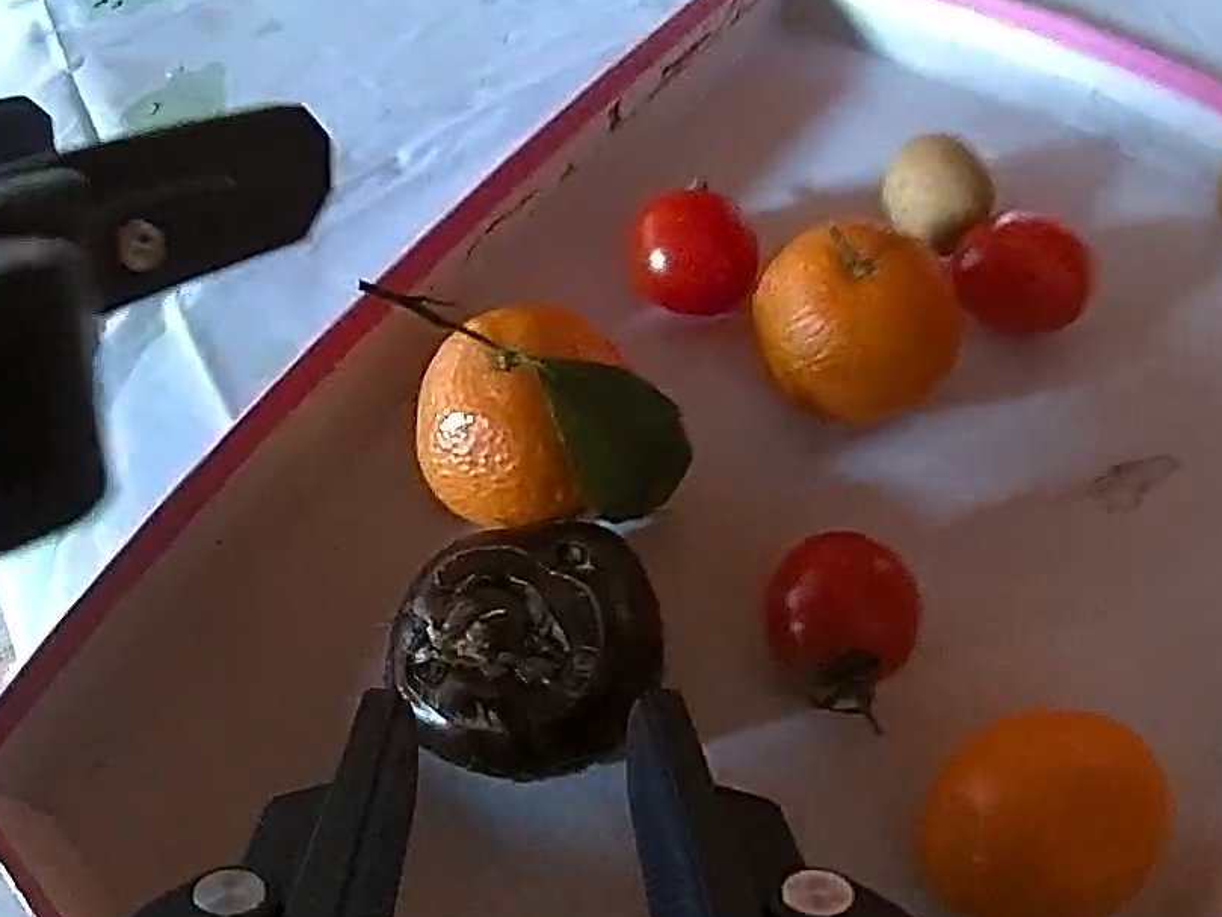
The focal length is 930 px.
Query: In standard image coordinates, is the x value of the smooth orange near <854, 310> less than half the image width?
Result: No.
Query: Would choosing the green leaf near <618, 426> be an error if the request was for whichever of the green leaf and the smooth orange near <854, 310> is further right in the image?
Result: Yes.
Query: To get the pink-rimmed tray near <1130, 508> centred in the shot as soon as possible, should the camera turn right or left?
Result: Right.
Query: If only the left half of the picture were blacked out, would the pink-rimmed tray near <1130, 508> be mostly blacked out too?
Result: No.
